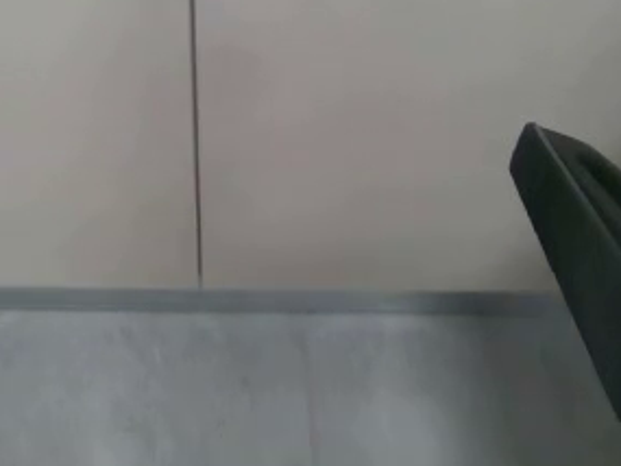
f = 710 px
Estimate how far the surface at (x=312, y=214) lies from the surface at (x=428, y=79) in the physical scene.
0.184 m
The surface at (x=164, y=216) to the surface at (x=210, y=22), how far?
0.227 m
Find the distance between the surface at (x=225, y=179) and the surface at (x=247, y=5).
0.188 m
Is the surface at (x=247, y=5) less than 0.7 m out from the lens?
yes
